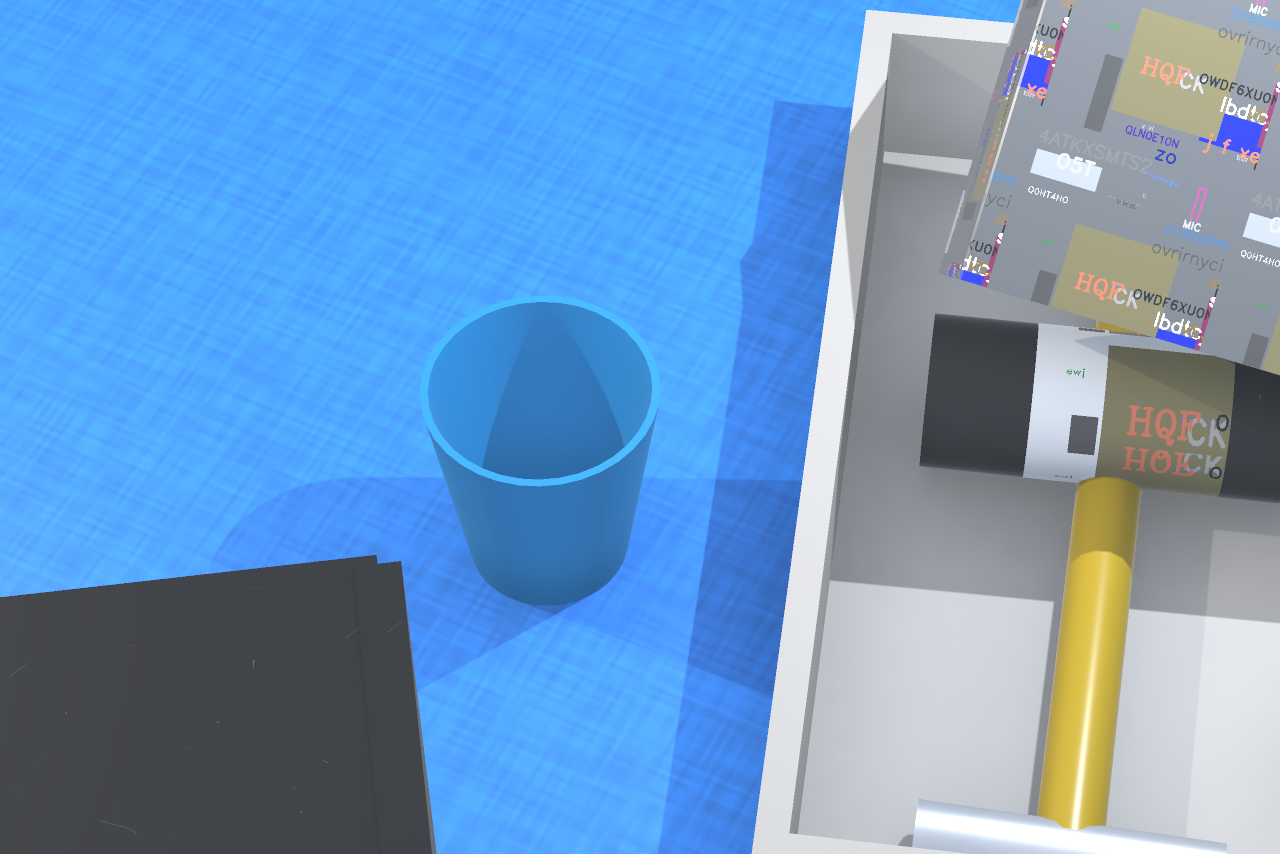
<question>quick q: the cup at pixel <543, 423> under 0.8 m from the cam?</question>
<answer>no</answer>
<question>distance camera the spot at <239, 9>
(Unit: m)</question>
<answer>about 1.48 m</answer>
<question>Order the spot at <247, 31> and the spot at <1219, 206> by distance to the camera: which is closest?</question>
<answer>the spot at <1219, 206></answer>
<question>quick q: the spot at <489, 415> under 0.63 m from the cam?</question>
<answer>no</answer>
